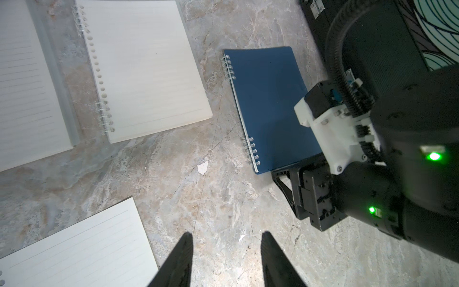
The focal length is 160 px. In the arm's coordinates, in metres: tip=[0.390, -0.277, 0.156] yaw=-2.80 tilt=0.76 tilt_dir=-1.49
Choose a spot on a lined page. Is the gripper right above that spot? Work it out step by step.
Lined page: at (149, 83)
Spot straight below the gripper: (202, 210)
Error right in the picture ≈ -0.088 m
Error up in the picture ≈ 0.176 m
Picture right, in the arm's axes = (cos(yaw), sin(yaw)) = (cos(-2.80), sin(-2.80)) = (-0.942, -0.335)
Picture up, in the arm's axes = (-sin(yaw), cos(yaw)) = (0.335, -0.942)
Move = error right × picture right + error up × picture up = -0.088 × (-0.942, -0.335) + 0.176 × (0.335, -0.942) = (0.142, -0.136) m
New position = tip + move = (0.390, -0.277) + (0.142, -0.136) = (0.532, -0.413) m
Distance to move = √(0.142² + (-0.136)²) = 0.197 m
Lined up (within 0.02 m)? 0.197 ≥ 0.02, so no
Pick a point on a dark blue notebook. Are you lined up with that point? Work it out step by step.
Dark blue notebook: at (268, 86)
Spot straight below the gripper: (202, 210)
Error right in the picture ≈ 0.116 m
Error up in the picture ≈ 0.203 m
Picture right, in the arm's axes = (cos(yaw), sin(yaw)) = (cos(-2.80), sin(-2.80)) = (-0.942, -0.335)
Picture up, in the arm's axes = (-sin(yaw), cos(yaw)) = (0.335, -0.942)
Move = error right × picture right + error up × picture up = 0.116 × (-0.942, -0.335) + 0.203 × (0.335, -0.942) = (-0.041, -0.230) m
New position = tip + move = (0.390, -0.277) + (-0.041, -0.230) = (0.349, -0.507) m
Distance to move = √((-0.041)² + (-0.230)²) = 0.234 m
Lined up (within 0.02 m)? 0.234 ≥ 0.02, so no
